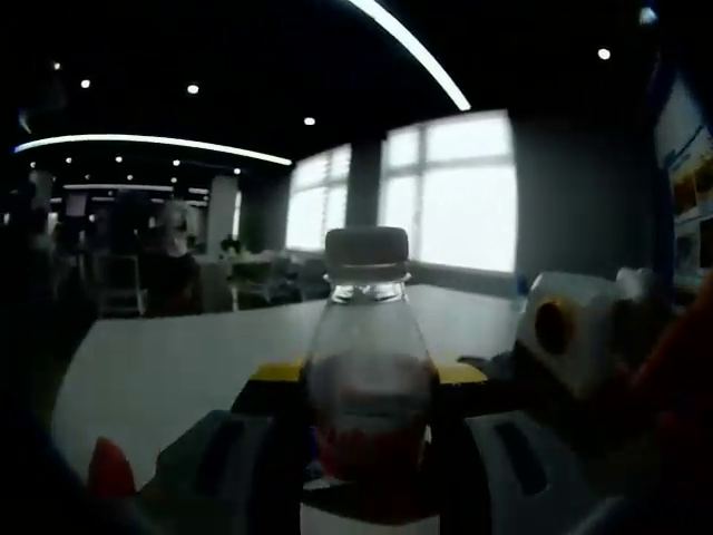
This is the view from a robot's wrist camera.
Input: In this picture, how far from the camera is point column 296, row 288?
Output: approx. 262.8 centimetres
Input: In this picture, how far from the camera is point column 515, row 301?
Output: approx. 134.2 centimetres
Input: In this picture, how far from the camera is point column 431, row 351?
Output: approx. 74.4 centimetres
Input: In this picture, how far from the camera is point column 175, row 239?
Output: approx. 194.6 centimetres
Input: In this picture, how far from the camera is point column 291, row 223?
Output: approx. 456.7 centimetres
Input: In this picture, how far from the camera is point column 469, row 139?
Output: approx. 220.9 centimetres
